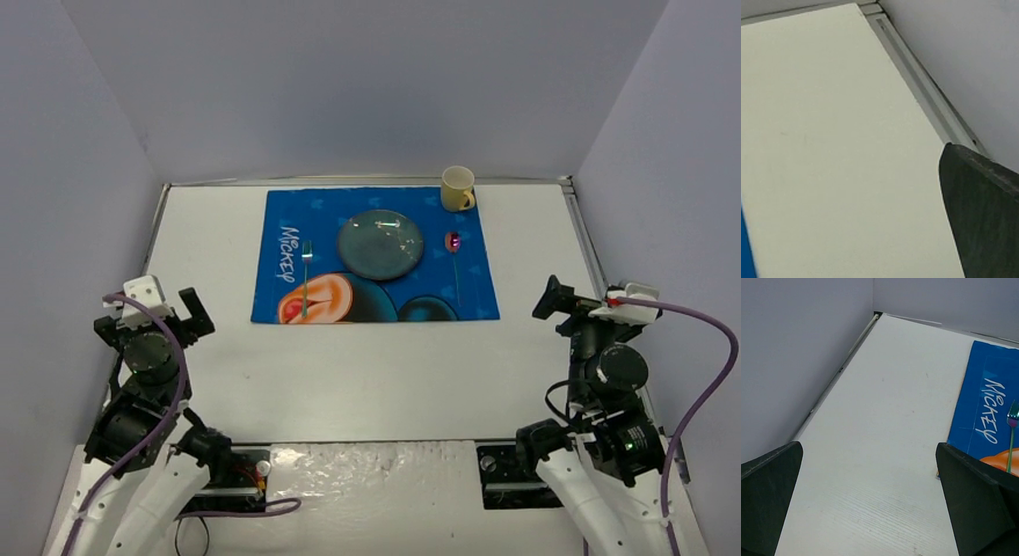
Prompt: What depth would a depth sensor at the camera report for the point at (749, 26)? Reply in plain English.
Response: Roughly 708 millimetres from the viewpoint.

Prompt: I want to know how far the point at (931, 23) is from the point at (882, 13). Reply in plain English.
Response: Just about 130 millimetres.

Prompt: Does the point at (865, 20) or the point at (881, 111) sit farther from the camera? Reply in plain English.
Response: The point at (865, 20) is more distant.

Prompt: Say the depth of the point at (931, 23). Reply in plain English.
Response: About 664 millimetres.

